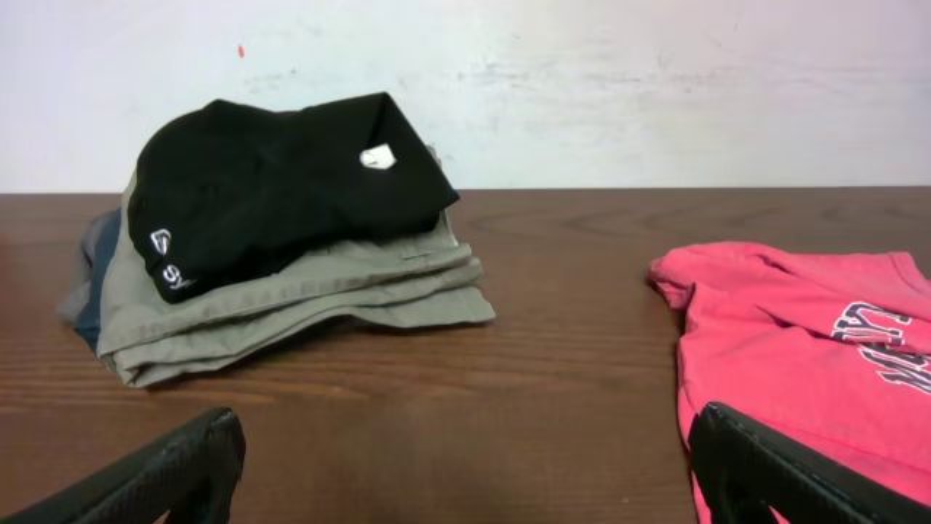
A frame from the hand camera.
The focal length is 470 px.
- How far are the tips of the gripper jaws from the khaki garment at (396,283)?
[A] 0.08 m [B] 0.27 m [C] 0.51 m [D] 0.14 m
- [B]
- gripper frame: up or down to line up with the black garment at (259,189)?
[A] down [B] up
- [A]
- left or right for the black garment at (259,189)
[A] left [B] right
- [A]
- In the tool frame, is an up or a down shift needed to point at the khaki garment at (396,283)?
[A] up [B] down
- [B]
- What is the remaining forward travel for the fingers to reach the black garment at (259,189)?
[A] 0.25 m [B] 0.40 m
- [A]
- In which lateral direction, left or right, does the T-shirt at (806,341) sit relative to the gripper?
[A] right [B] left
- [A]
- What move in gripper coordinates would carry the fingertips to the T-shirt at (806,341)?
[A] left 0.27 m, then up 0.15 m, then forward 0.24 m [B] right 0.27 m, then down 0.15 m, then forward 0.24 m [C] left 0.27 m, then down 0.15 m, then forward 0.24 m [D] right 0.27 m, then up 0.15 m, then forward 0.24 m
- [B]
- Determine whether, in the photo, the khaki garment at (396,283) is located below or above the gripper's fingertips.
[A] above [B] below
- [A]
